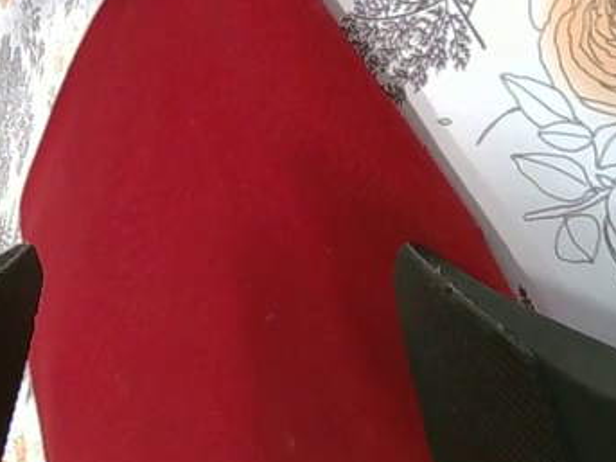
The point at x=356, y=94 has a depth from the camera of 17 centimeters.
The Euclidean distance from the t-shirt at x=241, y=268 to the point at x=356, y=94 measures 6 centimeters.
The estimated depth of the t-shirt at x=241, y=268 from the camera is 20 centimeters.
